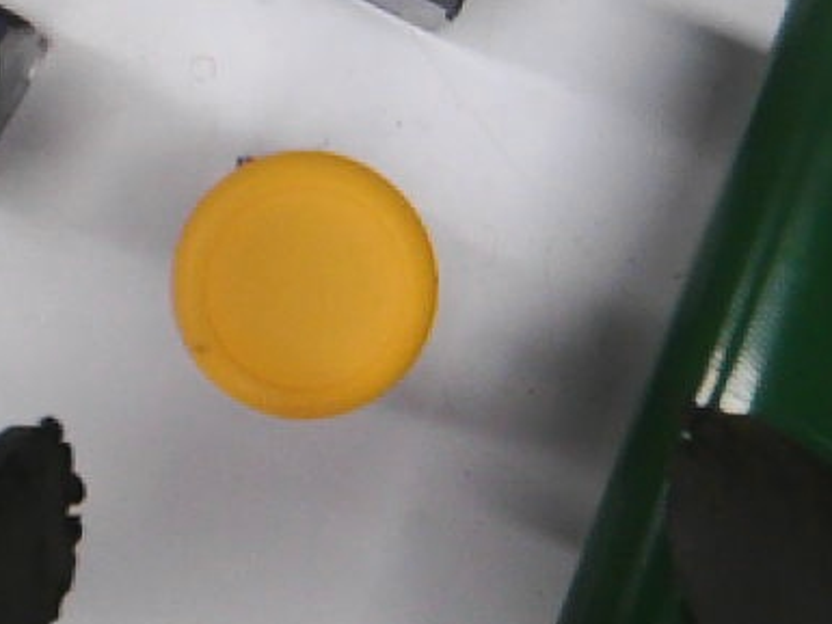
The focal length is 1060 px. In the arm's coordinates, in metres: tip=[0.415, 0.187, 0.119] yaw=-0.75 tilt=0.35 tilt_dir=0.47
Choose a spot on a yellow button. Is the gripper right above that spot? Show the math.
Yellow button: at (305, 270)
Going straight down, the gripper lands at: (291, 385)
Offset right in the image ~ -0.005 m
Offset up in the image ~ 0.028 m
Image right, in the arm's axes = (cos(yaw), sin(yaw)) = (cos(-0.75), sin(-0.75)) = (0.732, -0.682)
Image up, in the arm's axes = (-sin(yaw), cos(yaw)) = (0.682, 0.732)
Move = offset right * image right + offset up * image up = -0.005 * (0.732, -0.682) + 0.028 * (0.682, 0.732) = (0.015, 0.024) m
New position = tip + move = (0.415, 0.187) + (0.015, 0.024) = (0.430, 0.211) m
Length of the move = sqrt(0.015**2 + 0.024**2) = 0.028 m
Lined up (within 0.02 m)? 0.028 >= 0.02, so no
